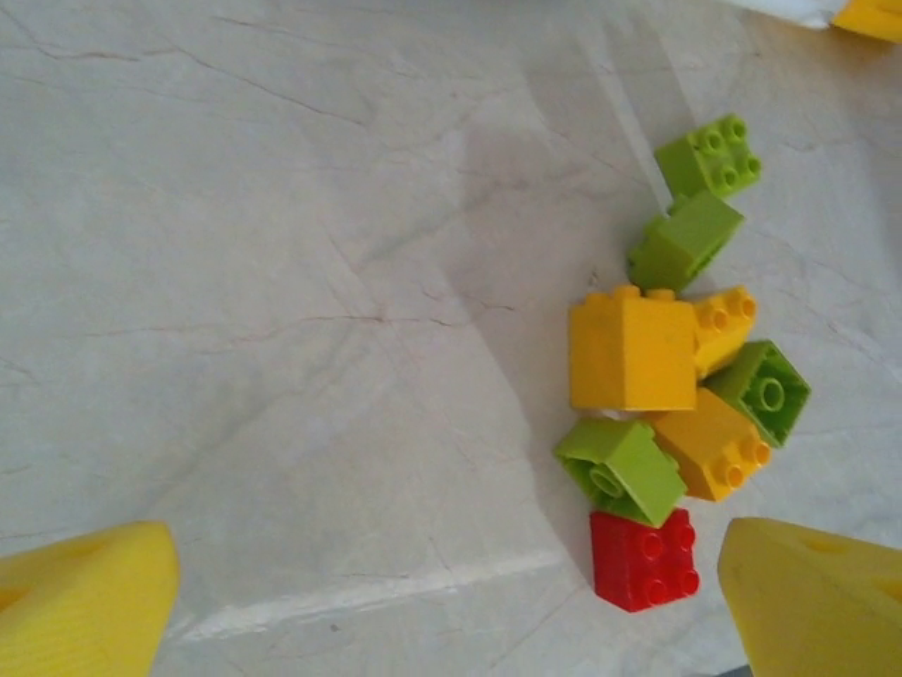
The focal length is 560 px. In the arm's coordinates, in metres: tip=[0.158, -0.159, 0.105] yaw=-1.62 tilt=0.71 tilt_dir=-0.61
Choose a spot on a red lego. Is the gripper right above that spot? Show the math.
Red lego: pixel (643, 567)
Spot straight below the gripper: (328, 486)
Gap right in the picture ≈ 0.107 m
Gap up in the picture ≈ -0.033 m
Picture right, in the arm's axes = (cos(yaw), sin(yaw)) = (cos(-1.62), sin(-1.62)) = (-0.049, -0.999)
Picture up, in the arm's axes = (-sin(yaw), cos(yaw)) = (0.999, -0.049)
Move = gap right · picture right + gap up · picture up = 0.107 · (-0.049, -0.999) + (-0.033) · (0.999, -0.049) = (-0.038, -0.105) m
New position = tip + move = (0.158, -0.159) + (-0.038, -0.105) = (0.120, -0.264) m
Distance to move = √((-0.038)² + (-0.105)²) = 0.112 m
Lined up (within 0.02 m)? 0.112 ≥ 0.02, so no
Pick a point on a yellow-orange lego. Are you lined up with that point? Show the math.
Yellow-orange lego: pixel (630, 339)
Spot straight below the gripper: (328, 486)
Gap right in the picture ≈ 0.093 m
Gap up in the picture ≈ 0.047 m
Picture right, in the arm's axes = (cos(yaw), sin(yaw)) = (cos(-1.62), sin(-1.62)) = (-0.049, -0.999)
Picture up, in the arm's axes = (-sin(yaw), cos(yaw)) = (0.999, -0.049)
Move = gap right · picture right + gap up · picture up = 0.093 · (-0.049, -0.999) + 0.047 · (0.999, -0.049) = (0.042, -0.095) m
New position = tip + move = (0.158, -0.159) + (0.042, -0.095) = (0.200, -0.254) m
Distance to move = √(0.042² + (-0.095)²) = 0.104 m
Lined up (within 0.02 m)? 0.104 ≥ 0.02, so no
